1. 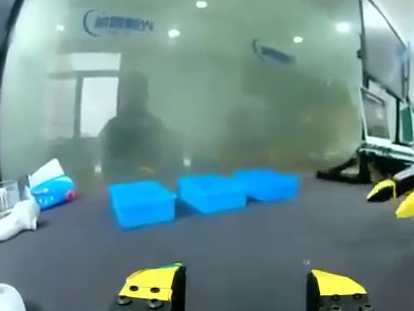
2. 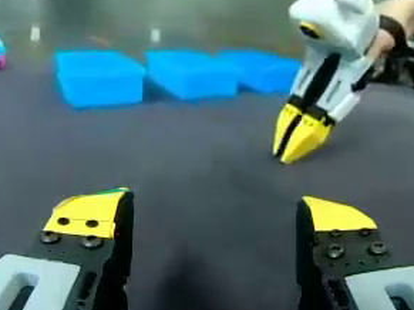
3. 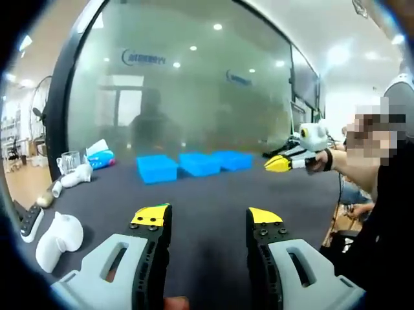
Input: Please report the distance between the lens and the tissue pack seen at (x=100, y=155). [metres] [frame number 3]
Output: 0.437 m.
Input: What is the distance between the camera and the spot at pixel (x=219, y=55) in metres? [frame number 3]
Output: 0.760 m.
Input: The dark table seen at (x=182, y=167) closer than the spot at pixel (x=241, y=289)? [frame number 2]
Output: No.
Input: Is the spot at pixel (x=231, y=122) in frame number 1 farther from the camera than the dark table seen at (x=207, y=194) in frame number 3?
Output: Yes.
